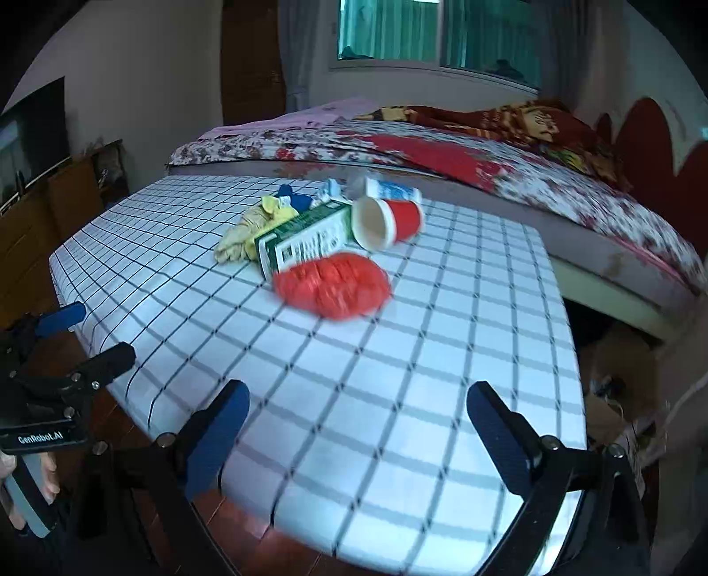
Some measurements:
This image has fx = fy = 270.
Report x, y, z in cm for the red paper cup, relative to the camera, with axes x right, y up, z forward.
(2.8, 9.8, 31.5)

